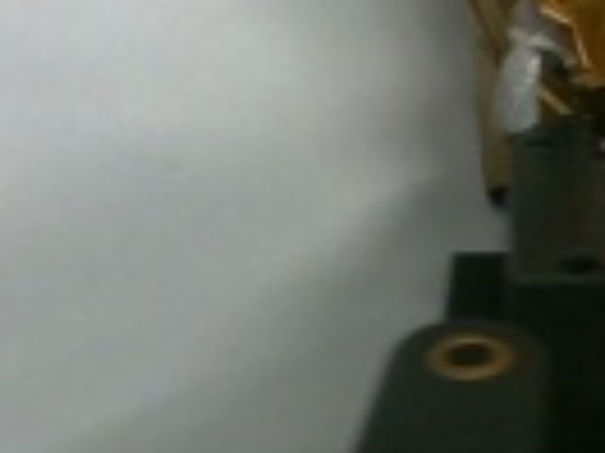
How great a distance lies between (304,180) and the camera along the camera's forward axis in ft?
0.38

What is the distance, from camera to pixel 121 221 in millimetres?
116

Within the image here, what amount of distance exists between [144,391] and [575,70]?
0.179 ft

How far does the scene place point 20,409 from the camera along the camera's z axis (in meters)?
0.11

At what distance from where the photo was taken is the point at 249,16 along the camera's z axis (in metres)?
0.12

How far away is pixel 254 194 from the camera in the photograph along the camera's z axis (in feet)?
0.38

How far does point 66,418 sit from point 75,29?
4.6 cm

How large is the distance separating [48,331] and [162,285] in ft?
0.04

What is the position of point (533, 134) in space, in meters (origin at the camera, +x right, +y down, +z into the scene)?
(0.022, -0.009, 0.091)

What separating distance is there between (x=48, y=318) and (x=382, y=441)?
59 millimetres

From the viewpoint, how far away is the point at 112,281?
0.11m

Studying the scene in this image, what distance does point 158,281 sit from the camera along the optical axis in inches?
4.46

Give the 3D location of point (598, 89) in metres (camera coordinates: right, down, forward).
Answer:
(0.028, -0.013, 0.092)

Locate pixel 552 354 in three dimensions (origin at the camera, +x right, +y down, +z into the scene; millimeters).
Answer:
(18, 9, 71)

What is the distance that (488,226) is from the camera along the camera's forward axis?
0.372 ft

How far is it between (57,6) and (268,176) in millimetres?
34

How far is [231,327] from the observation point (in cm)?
11.1

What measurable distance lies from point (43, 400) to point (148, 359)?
0.01 meters
